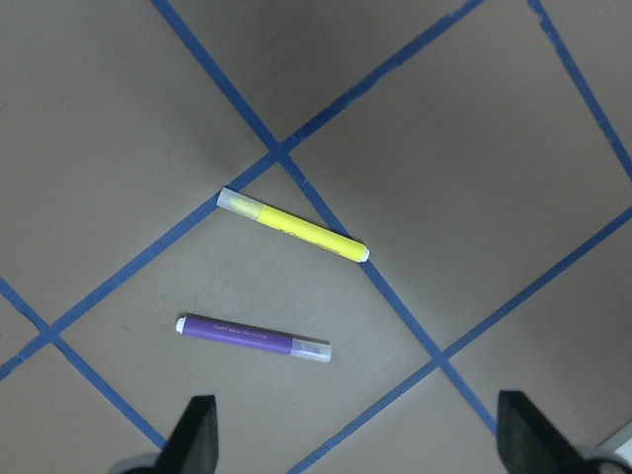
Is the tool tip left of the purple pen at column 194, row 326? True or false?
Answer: false
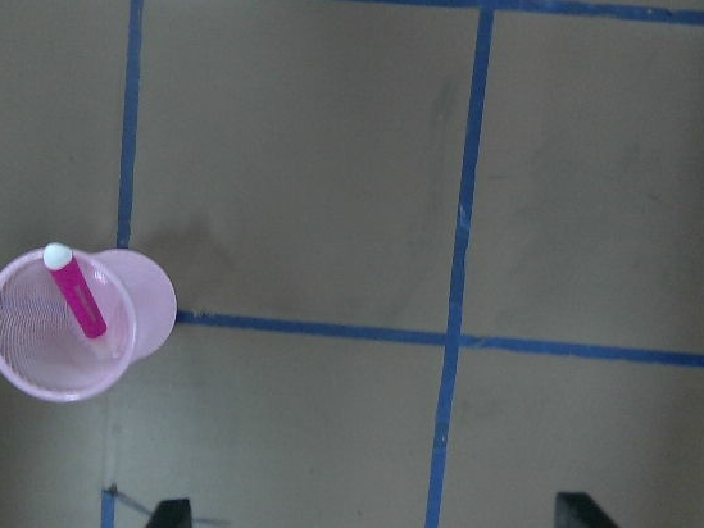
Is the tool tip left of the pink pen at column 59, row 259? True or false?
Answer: false
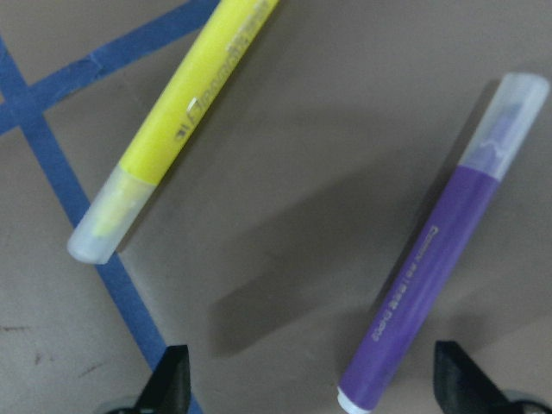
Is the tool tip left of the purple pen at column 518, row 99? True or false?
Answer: true
